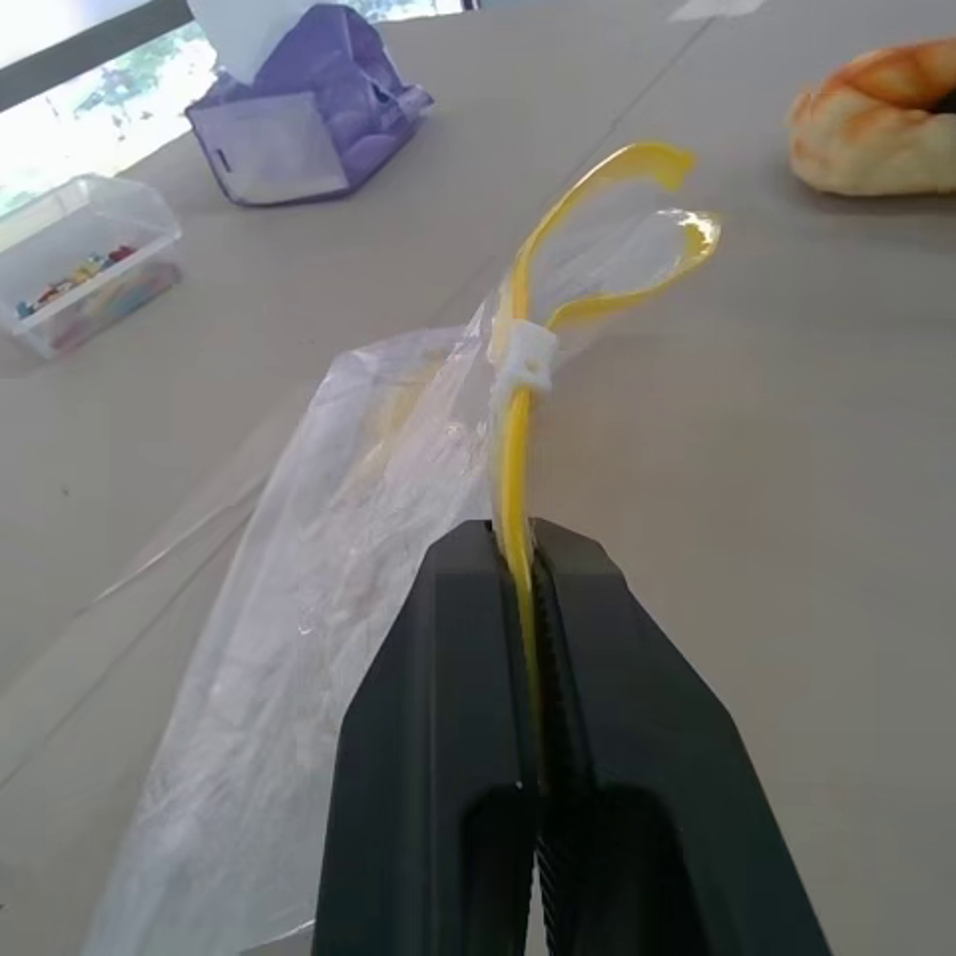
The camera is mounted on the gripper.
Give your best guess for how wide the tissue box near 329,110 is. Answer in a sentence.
The width across the tissue box near 329,110 works out to 7.9 cm.
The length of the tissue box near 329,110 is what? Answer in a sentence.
The longest measurement of the tissue box near 329,110 is around 12.5 cm.
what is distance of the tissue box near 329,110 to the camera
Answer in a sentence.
The distance between the lens and the tissue box near 329,110 is 41.0 cm.
